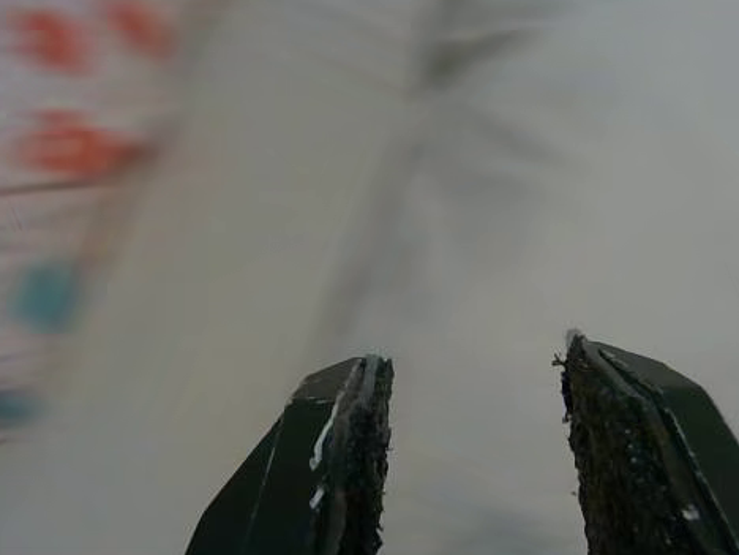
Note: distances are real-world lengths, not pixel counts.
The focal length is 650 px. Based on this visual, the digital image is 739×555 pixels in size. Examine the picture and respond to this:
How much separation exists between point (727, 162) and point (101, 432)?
16.10 inches

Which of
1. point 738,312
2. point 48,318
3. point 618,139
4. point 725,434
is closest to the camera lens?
point 725,434

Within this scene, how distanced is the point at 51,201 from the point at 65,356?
11.2 centimetres

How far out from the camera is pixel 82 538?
0.402 m

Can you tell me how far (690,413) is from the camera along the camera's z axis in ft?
0.238

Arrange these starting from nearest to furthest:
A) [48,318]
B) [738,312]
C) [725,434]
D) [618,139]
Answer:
[725,434], [738,312], [618,139], [48,318]

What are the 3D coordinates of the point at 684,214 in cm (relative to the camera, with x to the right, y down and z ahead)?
(14.9, -3.0, 29.9)

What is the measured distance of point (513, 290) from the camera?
0.301 m

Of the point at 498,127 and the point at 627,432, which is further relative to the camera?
the point at 498,127

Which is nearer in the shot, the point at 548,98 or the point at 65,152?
the point at 548,98

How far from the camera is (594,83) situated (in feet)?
1.193

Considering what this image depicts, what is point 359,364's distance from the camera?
100 mm

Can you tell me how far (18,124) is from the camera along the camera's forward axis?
0.491 meters

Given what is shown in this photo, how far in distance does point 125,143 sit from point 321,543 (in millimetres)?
554

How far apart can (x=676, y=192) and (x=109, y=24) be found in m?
0.493

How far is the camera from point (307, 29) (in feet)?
2.682

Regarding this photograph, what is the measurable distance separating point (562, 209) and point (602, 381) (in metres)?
0.244

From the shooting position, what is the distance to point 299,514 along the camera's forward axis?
0.068 meters

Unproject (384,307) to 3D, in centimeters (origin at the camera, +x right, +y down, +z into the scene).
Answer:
(0.8, 1.5, 32.8)

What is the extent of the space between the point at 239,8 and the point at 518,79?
1.846ft

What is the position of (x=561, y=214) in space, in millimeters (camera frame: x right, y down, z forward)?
(95, -31, 319)

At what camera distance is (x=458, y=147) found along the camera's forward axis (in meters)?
0.378

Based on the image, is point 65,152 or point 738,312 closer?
point 738,312
